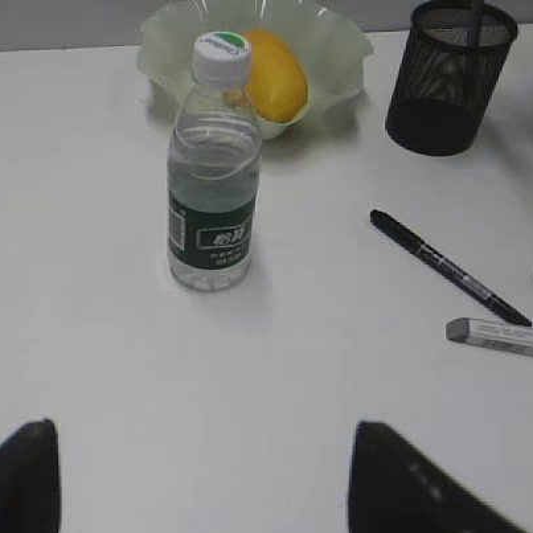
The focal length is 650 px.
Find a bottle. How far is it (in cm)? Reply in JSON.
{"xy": [216, 142], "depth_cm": 37.4}
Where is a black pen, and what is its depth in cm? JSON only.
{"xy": [394, 230], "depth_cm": 49.6}
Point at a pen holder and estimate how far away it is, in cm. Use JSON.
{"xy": [456, 49], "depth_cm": 49.5}
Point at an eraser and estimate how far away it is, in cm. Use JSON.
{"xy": [509, 337], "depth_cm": 42.7}
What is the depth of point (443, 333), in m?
0.44
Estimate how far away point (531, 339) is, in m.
0.43
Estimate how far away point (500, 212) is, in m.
0.52
